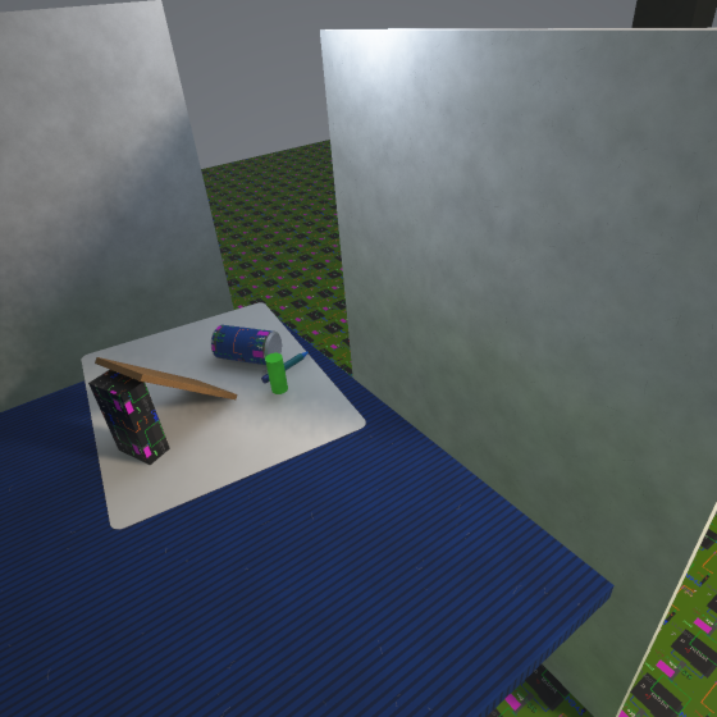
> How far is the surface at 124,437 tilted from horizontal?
approx. 90 deg
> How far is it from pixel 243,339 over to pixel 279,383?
approx. 124 millimetres
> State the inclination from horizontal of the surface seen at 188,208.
approx. 90 deg
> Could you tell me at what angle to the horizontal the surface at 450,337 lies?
approx. 90 deg
